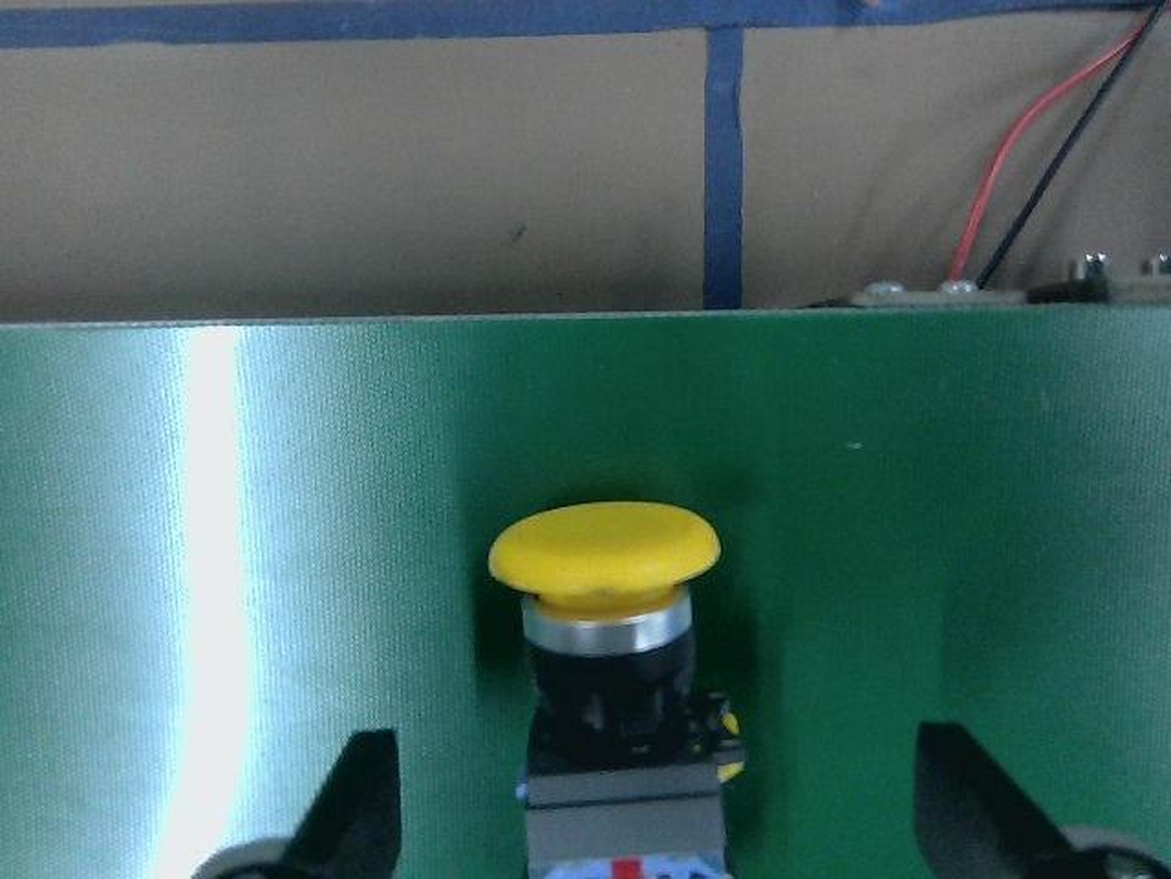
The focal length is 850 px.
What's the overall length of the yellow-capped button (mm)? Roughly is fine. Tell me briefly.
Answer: The actual length of the yellow-capped button is close to 41 millimetres.
